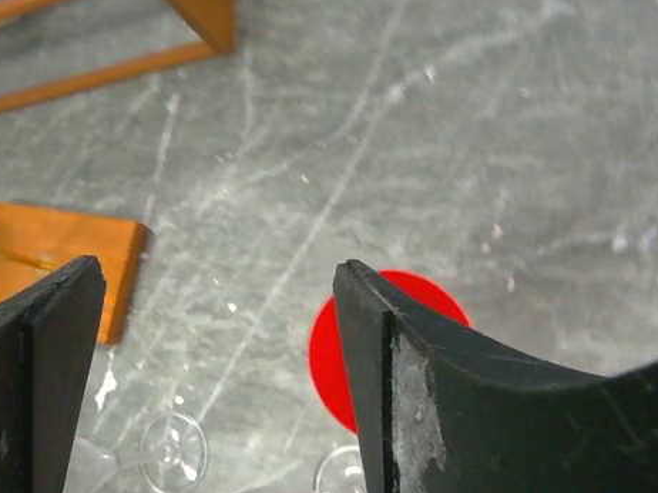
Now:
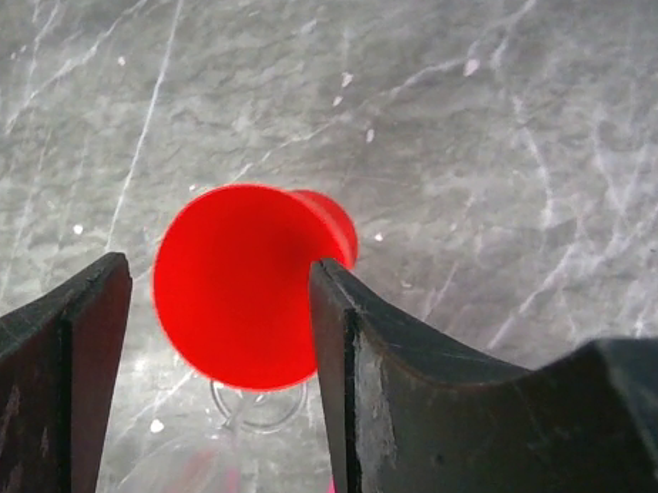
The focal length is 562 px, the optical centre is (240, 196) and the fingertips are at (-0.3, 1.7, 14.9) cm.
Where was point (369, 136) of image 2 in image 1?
[510, 284]
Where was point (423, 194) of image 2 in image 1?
[556, 347]
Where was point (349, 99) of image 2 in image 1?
[497, 248]
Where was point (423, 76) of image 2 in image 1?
[571, 243]
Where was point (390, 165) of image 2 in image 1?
[526, 315]
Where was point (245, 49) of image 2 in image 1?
[411, 189]
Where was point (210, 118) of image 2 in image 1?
[368, 240]
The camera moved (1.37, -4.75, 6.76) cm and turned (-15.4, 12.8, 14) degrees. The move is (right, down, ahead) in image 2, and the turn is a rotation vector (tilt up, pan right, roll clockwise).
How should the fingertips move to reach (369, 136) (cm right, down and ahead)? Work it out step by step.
In image 1: (510, 284)
Lens distortion: small
Corrected for the turn = (510, 284) rotated by (15.4, -12.8, -14) degrees = (365, 83)
Disparity in y = 83 - 136 = -53 px
Pixels from centre = 83 - 196 = -113 px
Depth = (focal length * move down - pixels from centre * move ahead) / disparity = (562 * (-4.75) - (-113) * 6.76) / (-53) = (-2669.5 - (-763.88)) / (-53) = -1905.62 / (-53) = 36.0 cm
Right of the camera = (x - centre x) * depth / focal length = (369 - 240) * 36.0 / 562 = 8.3 cm
Down from the camera = (y - centre y) * depth / focal length = (136 - 196) * 36.0 / 562 = -3.8 cm
Offset = (right, down, depth) - fingertips = (8.3, -3.8, 36.0) - (-0.3, 1.7, 14.9) = (8.6, -5.5, 21.1) cm
Between the fingers? no
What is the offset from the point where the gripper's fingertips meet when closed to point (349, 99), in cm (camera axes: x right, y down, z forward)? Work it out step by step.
In image 1: (497, 248)
Lens distortion: small
Corrected for the turn = (497, 248) rotated by (15.4, -12.8, -14) degrees = (348, 52)
Disparity in y = 52 - 99 = -47 px
Pixels from centre = 52 - 196 = -144 px
Depth = (focal length * move down - pixels from centre * move ahead) / disparity = (562 * (-4.75) - (-144) * 6.76) / (-47) = (-2669.5 - (-973.44)) / (-47) = -1696.06 / (-47) = 36.1 cm
Right of the camera = (x - centre x) * depth / focal length = (349 - 240) * 36.1 / 562 = 7.0 cm
Down from the camera = (y - centre y) * depth / focal length = (99 - 196) * 36.1 / 562 = -6.2 cm
Offset = (right, down, depth) - fingertips = (7.0, -6.2, 36.1) - (-0.3, 1.7, 14.9) = (7.3, -7.9, 21.2) cm
Between the fingers? no
